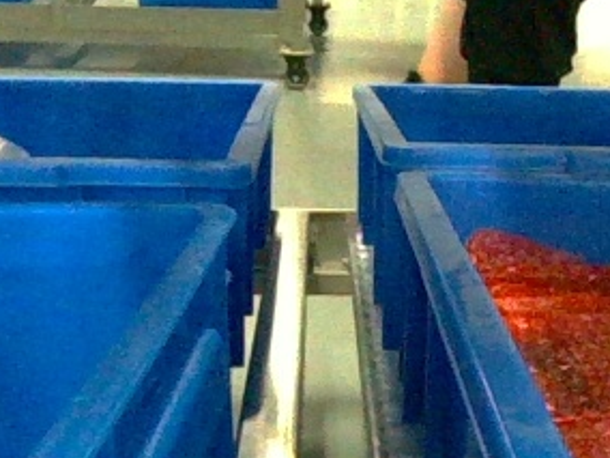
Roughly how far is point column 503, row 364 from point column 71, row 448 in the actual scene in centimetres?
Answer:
15cm
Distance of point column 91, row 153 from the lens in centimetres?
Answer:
103cm, roughly.
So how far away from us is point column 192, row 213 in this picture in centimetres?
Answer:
Around 41cm.
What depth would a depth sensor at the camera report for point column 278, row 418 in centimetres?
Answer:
About 50cm from the camera.
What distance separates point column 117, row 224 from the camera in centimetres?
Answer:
About 42cm from the camera.
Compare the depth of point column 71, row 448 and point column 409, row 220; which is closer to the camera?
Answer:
Looks like point column 71, row 448.
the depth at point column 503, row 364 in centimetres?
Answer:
Depth: 29cm.
